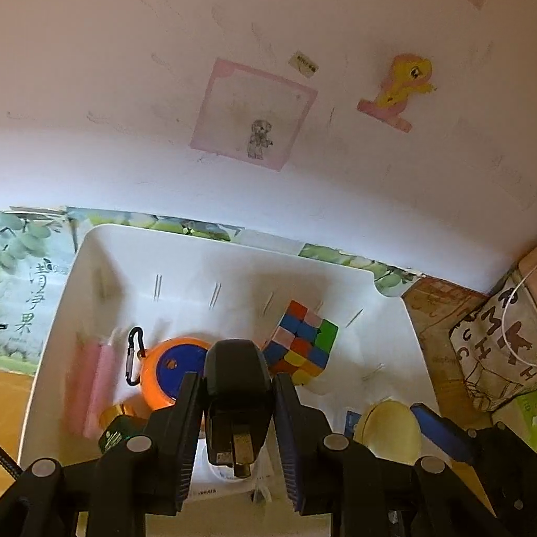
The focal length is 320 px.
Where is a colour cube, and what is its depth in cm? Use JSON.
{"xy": [299, 346], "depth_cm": 27.2}
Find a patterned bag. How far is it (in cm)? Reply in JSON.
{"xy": [496, 374], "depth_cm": 32.5}
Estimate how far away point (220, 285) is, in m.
0.318
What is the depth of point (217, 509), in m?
0.215
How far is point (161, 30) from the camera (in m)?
0.141
